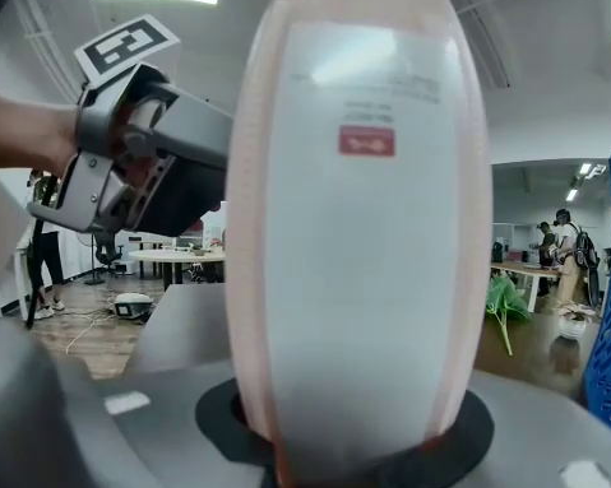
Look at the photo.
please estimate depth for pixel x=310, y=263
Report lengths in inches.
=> 1.7
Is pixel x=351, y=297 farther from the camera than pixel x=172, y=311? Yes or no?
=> No
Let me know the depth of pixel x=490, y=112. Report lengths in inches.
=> 63.9
